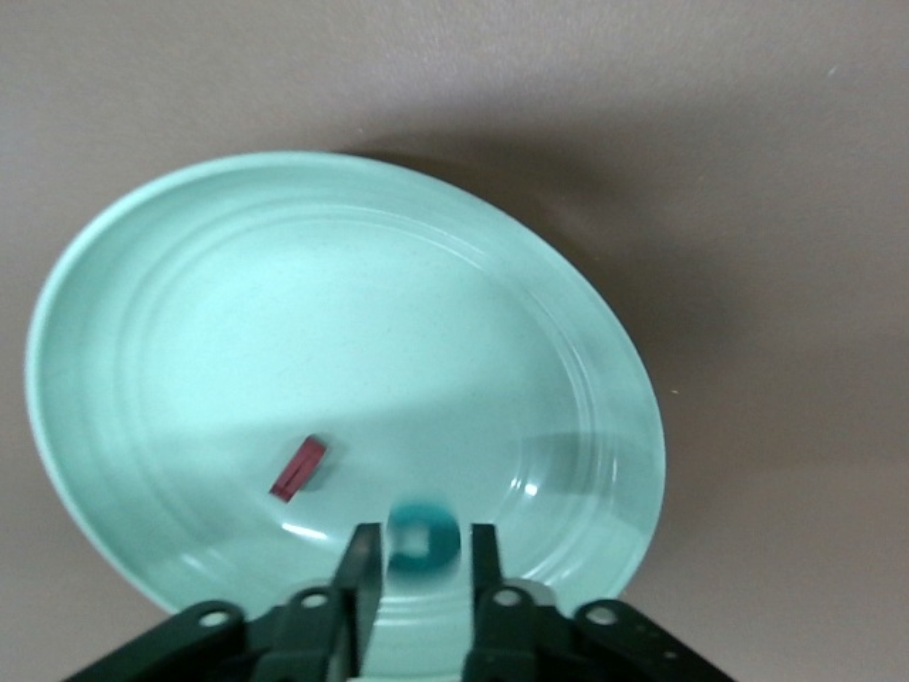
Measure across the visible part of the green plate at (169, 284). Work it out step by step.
Actual span ≈ 19.0 cm
Opposite edges: (35, 307), (658, 513)
Span in the image = √((658 − 35)² + (513 − 307)²) = 656 px
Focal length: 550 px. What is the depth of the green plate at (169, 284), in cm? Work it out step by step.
Distance from the camera = focal length × actual span ÷ span in the image = 550 × 19.0 ÷ 656 = 15.9 cm
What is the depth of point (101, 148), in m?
0.158
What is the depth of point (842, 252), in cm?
15.4
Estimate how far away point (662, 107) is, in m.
0.142
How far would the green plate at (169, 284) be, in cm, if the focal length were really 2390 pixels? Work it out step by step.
Distance from the camera = focal length × actual span ÷ span in the image = 2390 × 19.0 ÷ 656 = 69.2 cm
